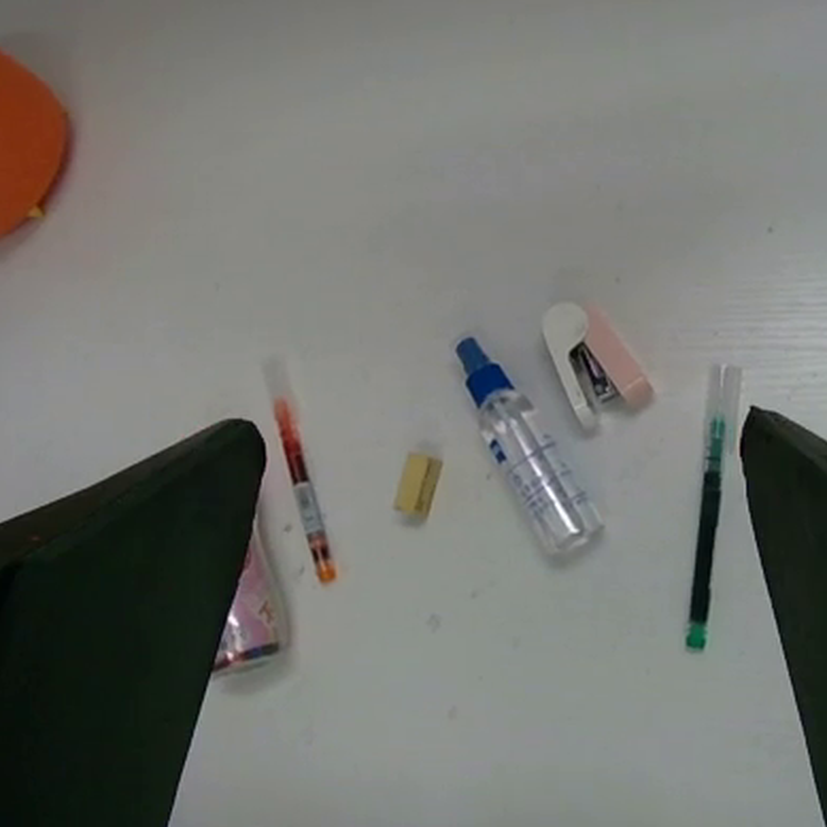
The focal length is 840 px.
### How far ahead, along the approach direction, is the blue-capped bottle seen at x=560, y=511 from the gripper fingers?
4.6 in

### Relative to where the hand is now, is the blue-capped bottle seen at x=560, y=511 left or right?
Right

